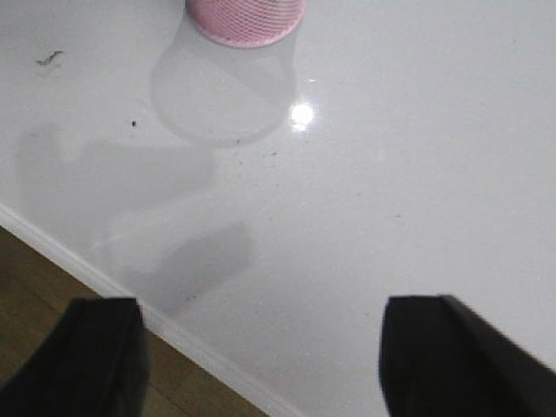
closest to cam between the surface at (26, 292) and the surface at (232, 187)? The surface at (232, 187)
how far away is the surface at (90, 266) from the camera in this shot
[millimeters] 326 millimeters
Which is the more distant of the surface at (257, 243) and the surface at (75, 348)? The surface at (257, 243)
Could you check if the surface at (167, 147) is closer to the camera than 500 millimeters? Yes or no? Yes
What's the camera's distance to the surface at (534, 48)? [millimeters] 406 millimeters
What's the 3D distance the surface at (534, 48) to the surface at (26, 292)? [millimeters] 972 millimeters
